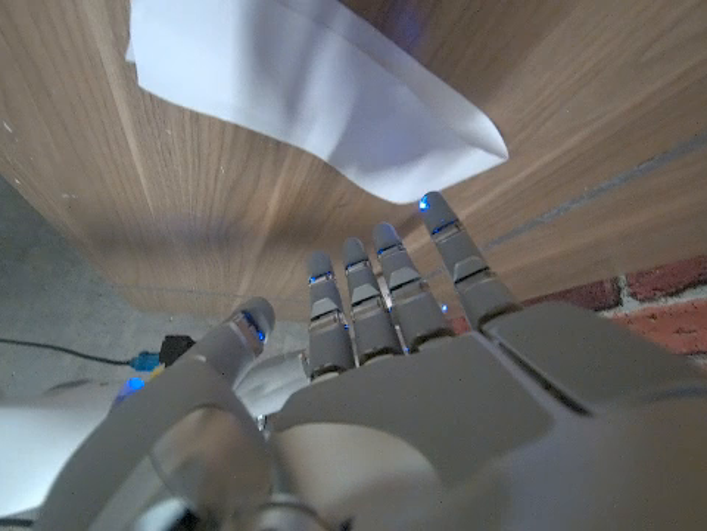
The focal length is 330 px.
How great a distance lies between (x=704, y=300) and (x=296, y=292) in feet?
1.782

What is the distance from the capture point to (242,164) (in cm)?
24.0

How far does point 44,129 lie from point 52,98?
0.034 m

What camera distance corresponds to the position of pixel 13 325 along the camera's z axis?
553 millimetres

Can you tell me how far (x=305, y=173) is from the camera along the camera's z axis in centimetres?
25.5

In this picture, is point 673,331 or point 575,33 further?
point 673,331

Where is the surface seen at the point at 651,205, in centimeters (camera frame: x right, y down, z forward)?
(26.7, -4.9, 33.2)

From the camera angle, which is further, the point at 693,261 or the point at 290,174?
the point at 693,261

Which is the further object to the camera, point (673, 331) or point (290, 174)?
point (673, 331)

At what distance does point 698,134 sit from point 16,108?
0.429 meters

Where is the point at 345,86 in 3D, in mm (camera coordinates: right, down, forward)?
(-6, -90, 182)

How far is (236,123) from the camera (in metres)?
0.199

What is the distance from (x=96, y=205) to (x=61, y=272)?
49.0 cm

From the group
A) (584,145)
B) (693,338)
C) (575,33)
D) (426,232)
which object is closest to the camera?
(575,33)

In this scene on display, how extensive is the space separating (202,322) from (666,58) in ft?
2.544

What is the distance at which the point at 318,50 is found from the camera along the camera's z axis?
0.162 metres

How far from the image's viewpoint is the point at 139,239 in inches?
13.89

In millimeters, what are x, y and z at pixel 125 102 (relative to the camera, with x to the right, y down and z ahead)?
(-134, -88, 181)

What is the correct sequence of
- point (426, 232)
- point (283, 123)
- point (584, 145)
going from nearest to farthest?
point (283, 123), point (584, 145), point (426, 232)

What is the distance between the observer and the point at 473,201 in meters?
0.309

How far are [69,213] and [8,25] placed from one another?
199 mm

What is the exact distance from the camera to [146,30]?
14.5 centimetres

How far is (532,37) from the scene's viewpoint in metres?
0.168
